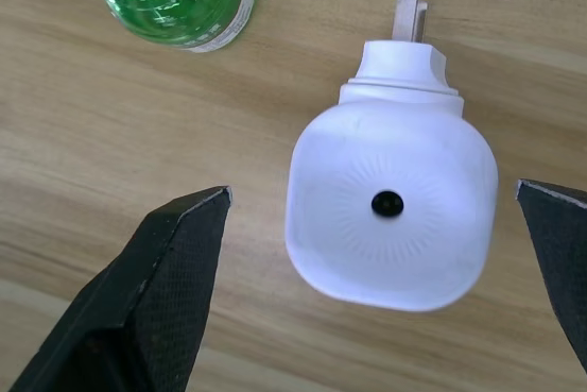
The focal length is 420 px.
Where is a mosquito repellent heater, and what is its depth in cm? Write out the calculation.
Location: (393, 188)
Edges: (301, 136), (493, 160)
Size in the image = sqrt((493 - 301)^2 + (160 - 136)^2) = 193 px
Physical size: about 5.0 cm
Depth = focal length * physical size / size in the image = 420 * 5.0 / 193 = 10.9 cm
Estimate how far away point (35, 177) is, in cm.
16.7
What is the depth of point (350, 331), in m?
0.157
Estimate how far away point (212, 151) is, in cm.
15.7
